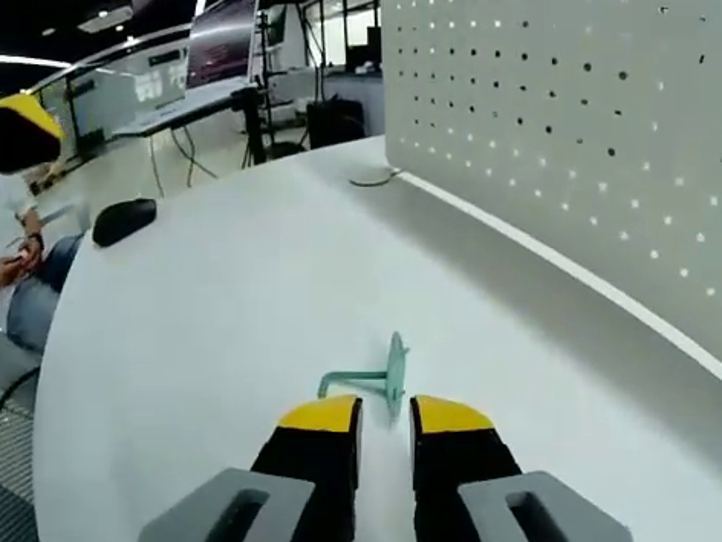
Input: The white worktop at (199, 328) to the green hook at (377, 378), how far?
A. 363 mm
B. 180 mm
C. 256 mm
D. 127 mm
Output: D
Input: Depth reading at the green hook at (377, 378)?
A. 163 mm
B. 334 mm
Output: A
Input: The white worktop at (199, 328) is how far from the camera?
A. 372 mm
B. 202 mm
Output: B
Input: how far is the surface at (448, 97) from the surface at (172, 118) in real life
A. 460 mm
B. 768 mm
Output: A
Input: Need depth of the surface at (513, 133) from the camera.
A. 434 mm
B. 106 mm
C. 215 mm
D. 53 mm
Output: C
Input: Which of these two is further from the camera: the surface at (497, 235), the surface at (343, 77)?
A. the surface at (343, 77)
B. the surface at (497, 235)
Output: A
